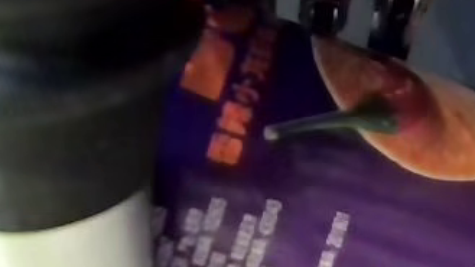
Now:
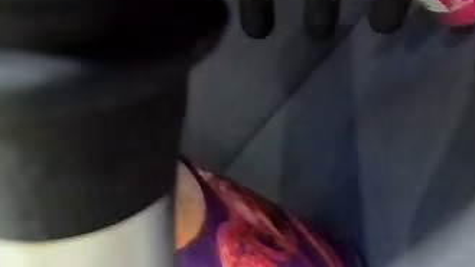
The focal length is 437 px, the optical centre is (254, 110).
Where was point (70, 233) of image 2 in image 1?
on the gripper
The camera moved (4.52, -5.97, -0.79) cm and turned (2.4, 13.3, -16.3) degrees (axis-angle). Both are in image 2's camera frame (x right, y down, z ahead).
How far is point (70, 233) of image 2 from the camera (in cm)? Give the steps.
In image 1: it moves with the camera, so can't triangulate
Depth by eye ~ 6.1 cm
